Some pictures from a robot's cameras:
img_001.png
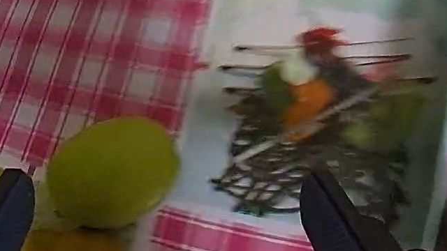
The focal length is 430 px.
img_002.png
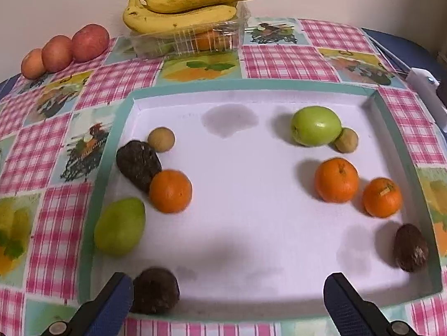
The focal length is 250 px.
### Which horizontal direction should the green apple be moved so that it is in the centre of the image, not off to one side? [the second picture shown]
left

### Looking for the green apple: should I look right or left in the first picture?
left

